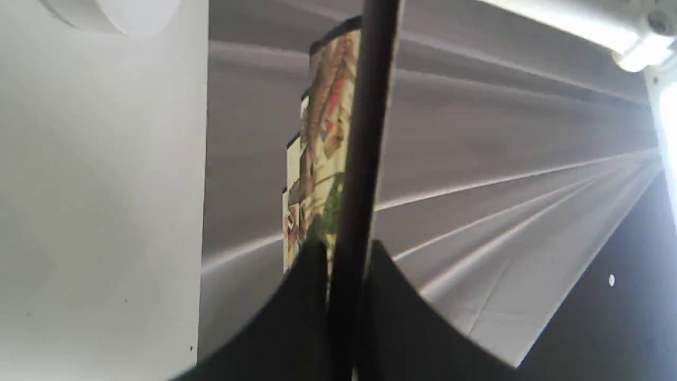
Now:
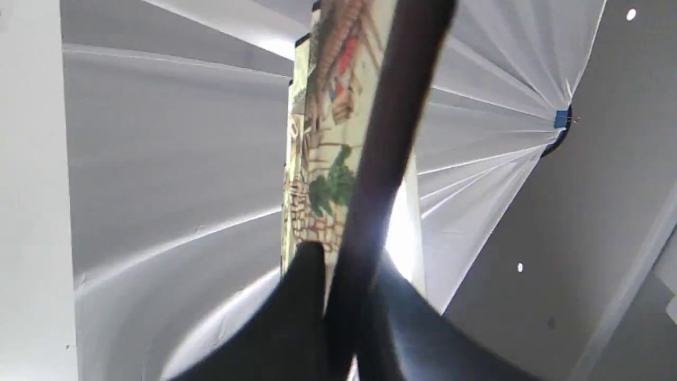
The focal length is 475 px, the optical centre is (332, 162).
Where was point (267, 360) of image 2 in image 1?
on the gripper
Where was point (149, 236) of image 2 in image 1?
[244, 234]
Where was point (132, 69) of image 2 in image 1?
[235, 67]
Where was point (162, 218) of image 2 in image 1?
[257, 217]
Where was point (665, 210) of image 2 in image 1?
out of view
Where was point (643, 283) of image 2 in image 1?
out of view
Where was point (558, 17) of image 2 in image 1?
out of view
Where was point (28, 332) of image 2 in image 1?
[166, 336]
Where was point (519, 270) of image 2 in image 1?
[615, 282]
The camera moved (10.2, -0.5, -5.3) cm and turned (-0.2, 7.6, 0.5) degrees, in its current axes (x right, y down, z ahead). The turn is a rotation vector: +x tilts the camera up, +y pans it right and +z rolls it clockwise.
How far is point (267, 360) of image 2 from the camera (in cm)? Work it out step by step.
In image 1: it moves with the camera, so can't triangulate
Depth by eye ≈ 6.6 cm
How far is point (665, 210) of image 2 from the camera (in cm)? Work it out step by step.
In image 1: out of view, so can't triangulate
Depth by eye ≈ 286.5 cm
